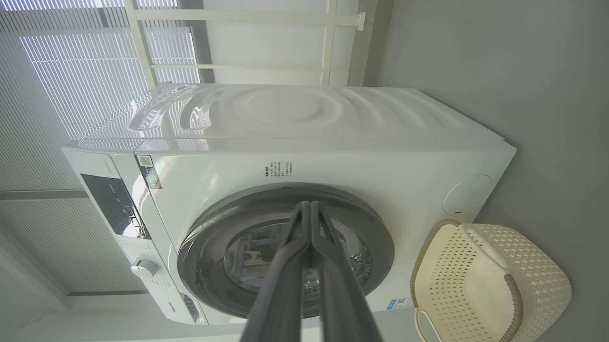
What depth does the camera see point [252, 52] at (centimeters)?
119.8 cm
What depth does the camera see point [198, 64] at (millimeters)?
1220 mm
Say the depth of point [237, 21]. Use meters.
1.113 m
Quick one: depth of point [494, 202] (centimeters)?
51.6 cm
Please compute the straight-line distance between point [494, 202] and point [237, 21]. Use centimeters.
127.5 cm
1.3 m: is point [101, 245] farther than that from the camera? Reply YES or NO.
YES
